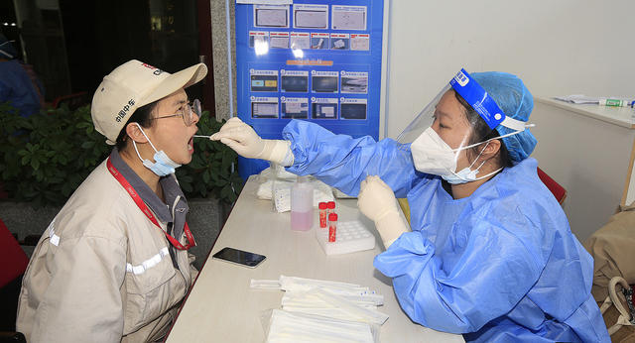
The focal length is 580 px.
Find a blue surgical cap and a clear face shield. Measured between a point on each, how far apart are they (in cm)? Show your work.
Blue surgical cap: at (511, 108), depth: about 113.2 cm
Clear face shield: at (454, 131), depth: about 117.5 cm
Difference across the image: about 10.9 cm
Depth difference = 117.5 - 113.2 = 4.3 cm
Total distance = sqrt(difference across the image^2 + depth difference^2) = sqrt(10.9^2 + 4.3^2) = 11.7 cm
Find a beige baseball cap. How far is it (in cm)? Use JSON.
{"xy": [135, 92], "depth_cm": 117.5}
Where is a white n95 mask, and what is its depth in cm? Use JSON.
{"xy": [445, 158], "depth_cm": 118.8}
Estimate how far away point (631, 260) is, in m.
1.288
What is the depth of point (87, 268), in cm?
105.6
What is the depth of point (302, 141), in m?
1.433
